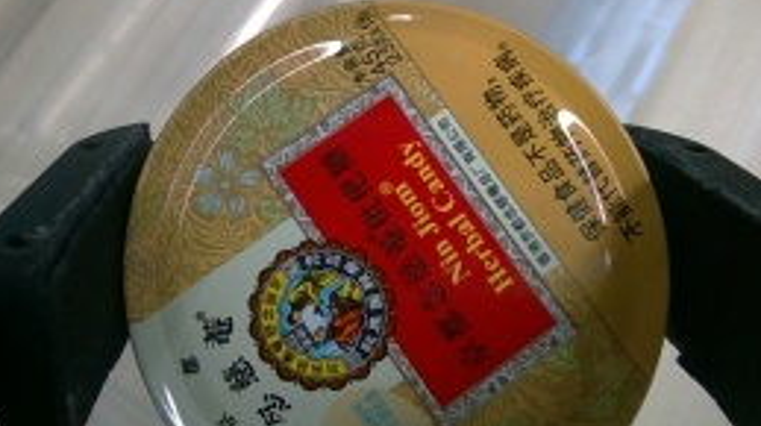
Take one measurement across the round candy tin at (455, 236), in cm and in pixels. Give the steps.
True size ≈ 6.6 cm
Edge pixels: (130, 236), (662, 236)
Apparent size = 662 - 130 = 532 px
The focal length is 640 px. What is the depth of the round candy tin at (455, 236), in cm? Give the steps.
Depth = focal length × true size / apparent size = 640 × 6.6 / 532 = 7.9 cm
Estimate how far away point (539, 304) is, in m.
0.076
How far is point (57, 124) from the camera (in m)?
0.256
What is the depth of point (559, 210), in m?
0.077
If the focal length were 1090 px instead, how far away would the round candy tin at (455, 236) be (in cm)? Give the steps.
Depth = focal length × true size / apparent size = 1090 × 6.6 / 532 = 13.5 cm
